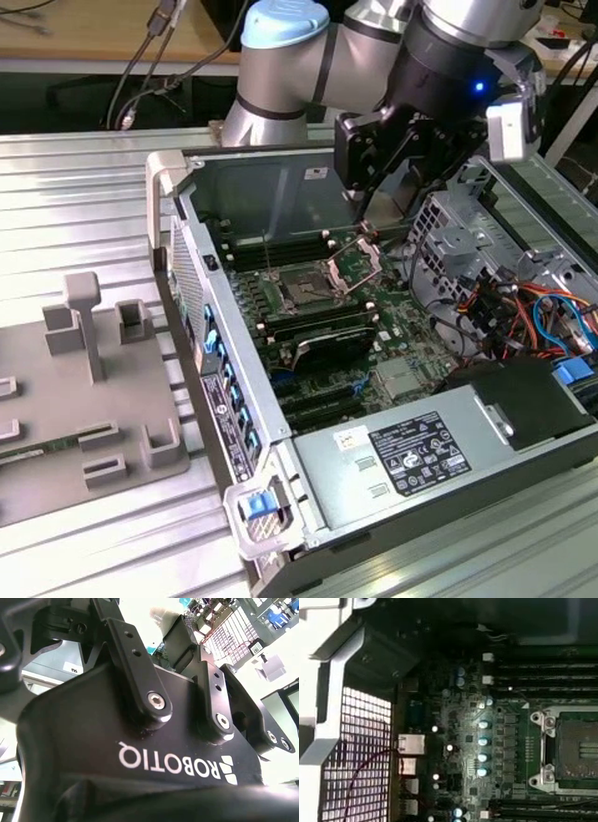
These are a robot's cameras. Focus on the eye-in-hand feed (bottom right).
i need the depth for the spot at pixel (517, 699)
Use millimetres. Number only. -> 337
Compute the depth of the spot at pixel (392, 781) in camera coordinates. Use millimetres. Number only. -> 332
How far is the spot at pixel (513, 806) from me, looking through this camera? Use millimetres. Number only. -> 326
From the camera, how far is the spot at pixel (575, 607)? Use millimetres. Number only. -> 255
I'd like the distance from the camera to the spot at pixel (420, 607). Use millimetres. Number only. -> 269
